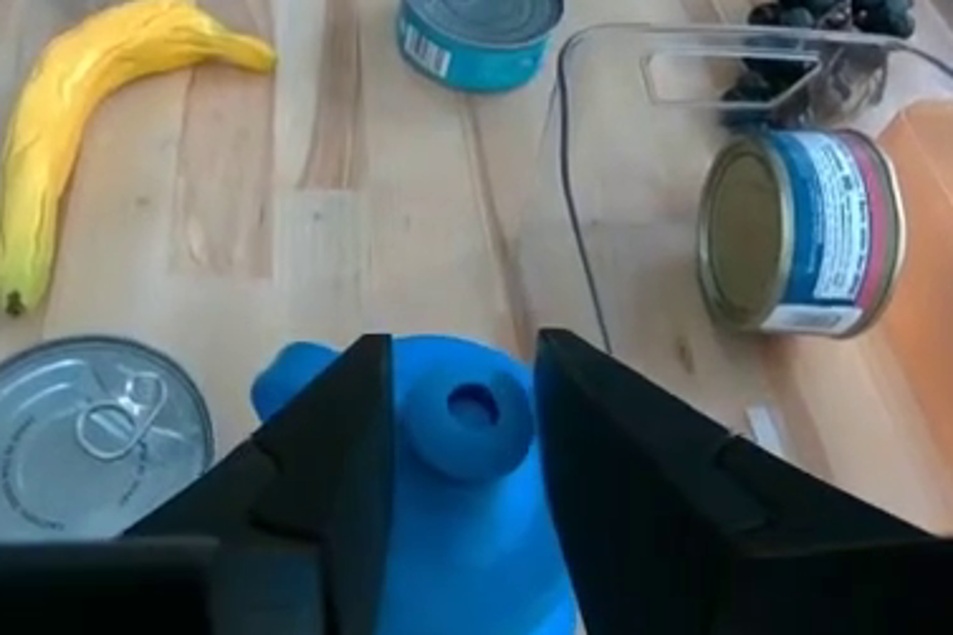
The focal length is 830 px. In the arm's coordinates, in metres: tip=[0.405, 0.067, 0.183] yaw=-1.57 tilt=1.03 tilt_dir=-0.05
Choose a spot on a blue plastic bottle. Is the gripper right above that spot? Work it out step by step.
Blue plastic bottle: pixel (476, 613)
Spot straight below the gripper: (482, 376)
Offset right in the picture ≈ 0.000 m
Offset up in the picture ≈ -0.025 m
Picture right, in the arm's axes = (cos(yaw), sin(yaw)) = (cos(-1.57), sin(-1.57)) = (0.001, -1.000)
Picture up, in the arm's axes = (-sin(yaw), cos(yaw)) = (1.000, 0.001)
Move = offset right × picture right + offset up × picture up = 0.000 × (0.001, -1.000) + (-0.025) × (1.000, 0.001) = (-0.025, 0.000) m
Goal = tip + move = (0.405, 0.067) + (-0.025, 0.000) = (0.380, 0.067) m
Distance to move = √((-0.025)² + 0.000²) = 0.025 m
Lined up (within 0.02 m)? 0.025 ≥ 0.02, so no
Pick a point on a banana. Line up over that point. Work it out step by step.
Banana: pixel (150, 36)
Spot straight below the gripper: (482, 376)
Offset right in the picture ≈ -0.117 m
Offset up in the picture ≈ 0.255 m
Picture right, in the arm's axes = (cos(yaw), sin(yaw)) = (cos(-1.57), sin(-1.57)) = (0.001, -1.000)
Picture up, in the arm's axes = (-sin(yaw), cos(yaw)) = (1.000, 0.001)
Move = offset right × picture right + offset up × picture up = -0.117 × (0.001, -1.000) + 0.255 × (1.000, 0.001) = (0.255, 0.117) m
Goal = tip + move = (0.405, 0.067) + (0.255, 0.117) = (0.660, 0.184) m
Distance to move = √(0.255² + 0.117²) = 0.281 m
Lined up already (within 0.02 m)? 0.281 ≥ 0.02, so no
